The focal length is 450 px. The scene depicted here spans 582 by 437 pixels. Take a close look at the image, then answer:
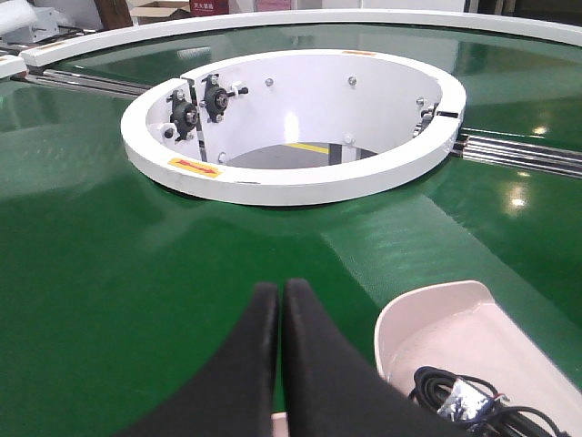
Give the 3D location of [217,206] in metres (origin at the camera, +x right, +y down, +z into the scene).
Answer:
(-0.082, 0.009, 0.587)

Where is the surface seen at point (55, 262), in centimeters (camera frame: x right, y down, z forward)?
(-25.3, 7.1, 50.9)

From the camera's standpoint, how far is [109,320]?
1.418 ft

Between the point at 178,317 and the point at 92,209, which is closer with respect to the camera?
the point at 178,317

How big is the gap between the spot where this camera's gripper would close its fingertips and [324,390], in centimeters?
5.1

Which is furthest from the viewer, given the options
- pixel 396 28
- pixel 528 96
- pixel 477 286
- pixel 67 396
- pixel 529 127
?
pixel 396 28

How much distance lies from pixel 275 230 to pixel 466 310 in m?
0.224

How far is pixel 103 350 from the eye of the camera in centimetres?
40.4

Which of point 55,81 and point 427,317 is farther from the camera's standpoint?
point 55,81

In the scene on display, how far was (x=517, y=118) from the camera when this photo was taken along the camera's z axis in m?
0.784

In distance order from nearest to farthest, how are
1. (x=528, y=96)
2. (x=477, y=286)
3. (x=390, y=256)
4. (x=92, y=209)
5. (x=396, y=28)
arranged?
(x=477, y=286), (x=390, y=256), (x=92, y=209), (x=528, y=96), (x=396, y=28)

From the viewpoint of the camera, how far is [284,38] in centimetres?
138.1

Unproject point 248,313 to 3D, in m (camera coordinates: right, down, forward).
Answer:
(-0.007, 0.024, 0.095)

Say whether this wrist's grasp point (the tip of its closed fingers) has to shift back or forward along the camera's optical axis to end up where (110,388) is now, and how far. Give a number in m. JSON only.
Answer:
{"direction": "forward", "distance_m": 0.250}

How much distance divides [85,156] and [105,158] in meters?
0.039

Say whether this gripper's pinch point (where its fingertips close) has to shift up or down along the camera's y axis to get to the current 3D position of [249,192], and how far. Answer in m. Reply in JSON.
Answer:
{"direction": "up", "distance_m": 0.039}

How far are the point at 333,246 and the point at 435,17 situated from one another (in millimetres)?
1175

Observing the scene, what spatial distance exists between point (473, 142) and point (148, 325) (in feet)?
1.836

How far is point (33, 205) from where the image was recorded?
61.4 cm

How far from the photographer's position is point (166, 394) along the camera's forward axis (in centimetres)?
36.3

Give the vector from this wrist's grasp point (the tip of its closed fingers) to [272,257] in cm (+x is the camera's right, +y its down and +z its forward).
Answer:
(-0.9, 3.4, 37.6)

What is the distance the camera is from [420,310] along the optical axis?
38.7 centimetres

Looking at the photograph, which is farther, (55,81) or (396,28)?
(396,28)

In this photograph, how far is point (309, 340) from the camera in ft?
0.281

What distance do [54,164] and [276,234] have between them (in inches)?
16.07

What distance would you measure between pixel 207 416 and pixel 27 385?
0.393m

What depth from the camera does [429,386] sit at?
0.332 metres
